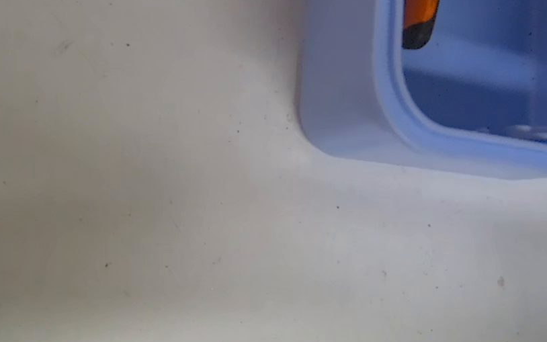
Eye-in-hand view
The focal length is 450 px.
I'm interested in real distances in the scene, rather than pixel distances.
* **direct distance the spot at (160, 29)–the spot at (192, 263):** 3.6 inches
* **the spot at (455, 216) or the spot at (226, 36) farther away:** the spot at (455, 216)
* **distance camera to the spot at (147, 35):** 7.3 inches
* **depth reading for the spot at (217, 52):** 7.7 inches
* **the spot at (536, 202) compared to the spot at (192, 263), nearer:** the spot at (192, 263)
